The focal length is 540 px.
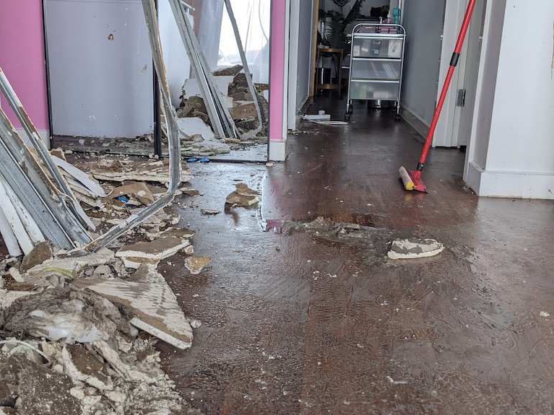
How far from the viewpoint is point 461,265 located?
2015 mm

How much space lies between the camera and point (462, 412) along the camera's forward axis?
1.17 m

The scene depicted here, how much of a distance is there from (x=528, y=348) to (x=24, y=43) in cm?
370

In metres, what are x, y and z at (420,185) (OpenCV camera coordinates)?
(0.84, -0.13, 3.14)

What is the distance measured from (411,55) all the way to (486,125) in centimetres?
415

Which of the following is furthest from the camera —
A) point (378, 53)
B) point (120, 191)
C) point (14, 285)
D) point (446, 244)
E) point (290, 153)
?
point (378, 53)

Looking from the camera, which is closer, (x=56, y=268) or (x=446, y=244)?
(x=56, y=268)

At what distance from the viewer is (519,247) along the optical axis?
222 centimetres

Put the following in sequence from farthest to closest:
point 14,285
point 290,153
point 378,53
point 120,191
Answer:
point 378,53 > point 290,153 > point 120,191 > point 14,285

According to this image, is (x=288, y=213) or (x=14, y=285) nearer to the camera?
(x=14, y=285)

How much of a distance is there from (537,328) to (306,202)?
145 centimetres

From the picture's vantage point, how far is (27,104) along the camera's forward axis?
3.87 meters

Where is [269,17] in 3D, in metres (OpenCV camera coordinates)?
(-0.05, -1.27, 3.57)

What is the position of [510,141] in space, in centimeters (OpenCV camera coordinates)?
(129, -37, 295)

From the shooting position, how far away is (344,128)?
5594 mm

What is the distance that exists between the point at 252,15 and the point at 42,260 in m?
2.34

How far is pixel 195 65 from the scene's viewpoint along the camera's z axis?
3598mm

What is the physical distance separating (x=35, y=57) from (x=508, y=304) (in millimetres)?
3483

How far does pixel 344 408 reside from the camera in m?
1.18

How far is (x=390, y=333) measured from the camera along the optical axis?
1.51m

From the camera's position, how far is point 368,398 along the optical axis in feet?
3.99

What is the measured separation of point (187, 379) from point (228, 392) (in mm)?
112

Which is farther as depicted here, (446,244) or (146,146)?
(146,146)
